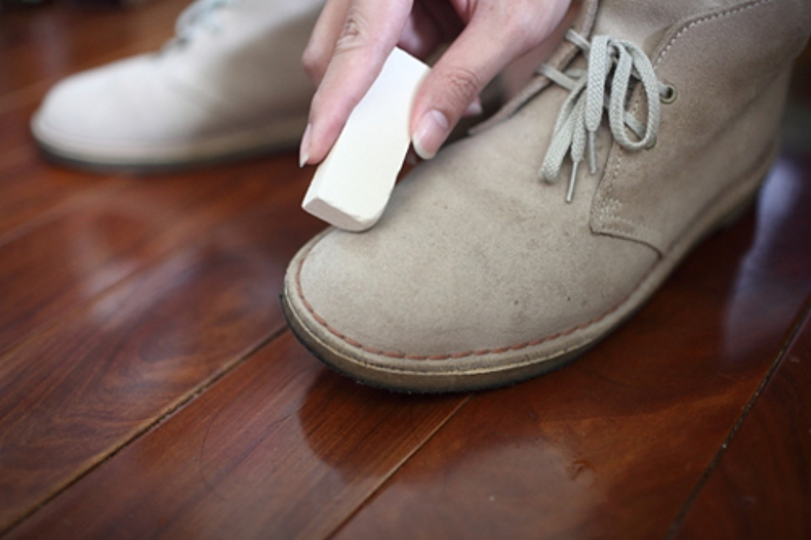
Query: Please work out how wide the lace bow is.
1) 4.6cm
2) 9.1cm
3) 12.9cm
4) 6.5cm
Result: 1)
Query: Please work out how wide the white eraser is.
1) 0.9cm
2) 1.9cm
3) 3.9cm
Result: 2)
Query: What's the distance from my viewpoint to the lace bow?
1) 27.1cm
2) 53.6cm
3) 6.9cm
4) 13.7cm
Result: 1)
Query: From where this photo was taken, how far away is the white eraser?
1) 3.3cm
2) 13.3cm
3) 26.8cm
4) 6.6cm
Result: 3)
